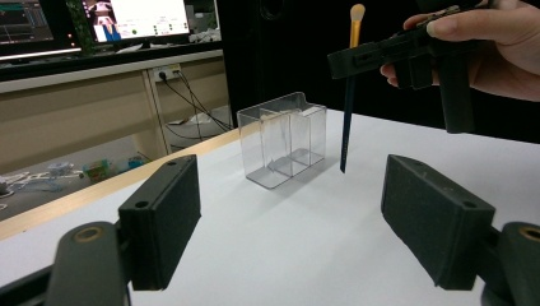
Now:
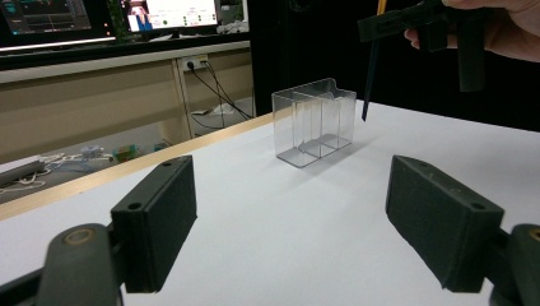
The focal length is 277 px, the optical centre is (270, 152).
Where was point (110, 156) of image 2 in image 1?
[80, 172]
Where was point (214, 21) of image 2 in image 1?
[186, 29]
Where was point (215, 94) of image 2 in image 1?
[190, 105]
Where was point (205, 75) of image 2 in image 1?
[178, 86]
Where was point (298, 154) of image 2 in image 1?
[268, 174]
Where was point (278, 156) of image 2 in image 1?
[247, 176]
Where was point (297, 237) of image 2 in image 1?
[266, 273]
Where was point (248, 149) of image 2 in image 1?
[218, 169]
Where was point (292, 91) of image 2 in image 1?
[259, 107]
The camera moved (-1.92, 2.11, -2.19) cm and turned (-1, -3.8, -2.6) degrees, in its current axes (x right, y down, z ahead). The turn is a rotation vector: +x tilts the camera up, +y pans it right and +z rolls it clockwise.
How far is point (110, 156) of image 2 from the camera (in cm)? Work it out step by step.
In image 1: (80, 172)
Lens distortion: small
Without the rotation = (80, 172) rotated by (1, 3.8, 2.6) degrees = (105, 159)
Parallax in x = 105 - 110 = -5 px, too small to triangulate
Depth by eye ≈ 188.2 cm
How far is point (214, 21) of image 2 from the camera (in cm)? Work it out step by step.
In image 1: (186, 29)
Lens distortion: small
Without the rotation = (186, 29) rotated by (1, 3.8, 2.6) degrees = (211, 22)
Parallax in x = 211 - 214 = -3 px, too small to triangulate
Depth by eye ≈ 180.0 cm
